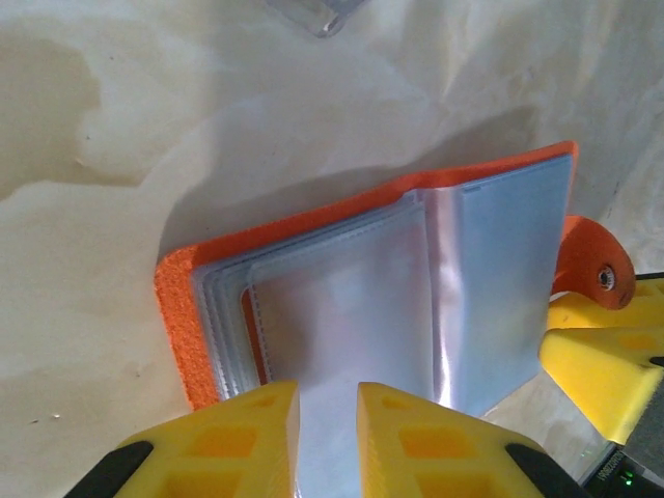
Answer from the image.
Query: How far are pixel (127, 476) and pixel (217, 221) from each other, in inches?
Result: 2.0 in
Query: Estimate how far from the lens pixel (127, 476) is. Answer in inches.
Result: 2.2 in
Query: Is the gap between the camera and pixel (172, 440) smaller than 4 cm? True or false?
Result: False
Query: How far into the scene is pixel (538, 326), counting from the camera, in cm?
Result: 16.1 cm
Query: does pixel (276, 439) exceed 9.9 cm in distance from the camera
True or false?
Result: False
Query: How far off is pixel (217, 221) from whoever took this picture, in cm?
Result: 9.1 cm
